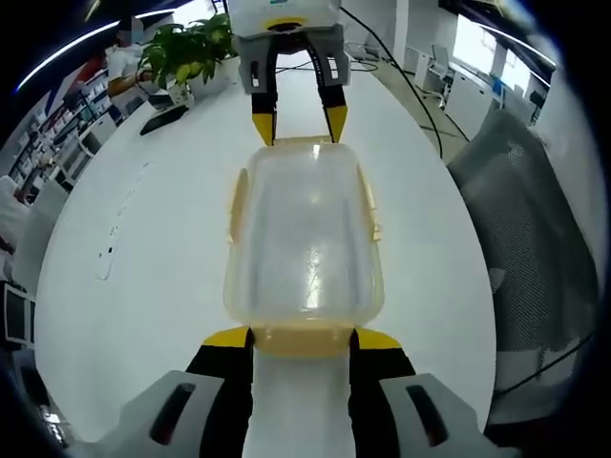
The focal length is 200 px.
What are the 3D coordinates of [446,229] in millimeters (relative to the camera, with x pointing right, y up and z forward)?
(191, 9, 218)

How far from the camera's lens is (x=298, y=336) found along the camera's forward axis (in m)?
0.11

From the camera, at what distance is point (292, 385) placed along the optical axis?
15.0 centimetres

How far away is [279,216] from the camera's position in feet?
0.69

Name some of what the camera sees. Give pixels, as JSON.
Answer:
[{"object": "clear plastic food container", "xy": [304, 239]}, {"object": "potted plant", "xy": [186, 52]}, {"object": "grey mesh chair", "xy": [535, 239]}, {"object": "person", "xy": [119, 62]}, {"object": "white table", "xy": [124, 248]}]

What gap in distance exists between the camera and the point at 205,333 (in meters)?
0.17

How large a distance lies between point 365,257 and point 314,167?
0.379 feet

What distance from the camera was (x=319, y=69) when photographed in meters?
0.13

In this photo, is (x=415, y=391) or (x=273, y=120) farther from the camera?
(x=273, y=120)

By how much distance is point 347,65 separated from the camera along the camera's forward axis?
12.8cm

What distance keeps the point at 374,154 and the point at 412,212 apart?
0.12 meters

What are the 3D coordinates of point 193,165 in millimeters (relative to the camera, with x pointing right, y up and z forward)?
(-191, 123, 302)

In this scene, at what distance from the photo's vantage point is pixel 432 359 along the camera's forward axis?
5.81 inches

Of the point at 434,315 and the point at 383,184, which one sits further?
the point at 383,184

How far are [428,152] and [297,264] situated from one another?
0.32m

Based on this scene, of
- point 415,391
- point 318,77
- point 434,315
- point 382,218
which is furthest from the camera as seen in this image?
point 382,218

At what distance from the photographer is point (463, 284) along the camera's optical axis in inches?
7.14

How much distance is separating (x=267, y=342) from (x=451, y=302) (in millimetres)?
201
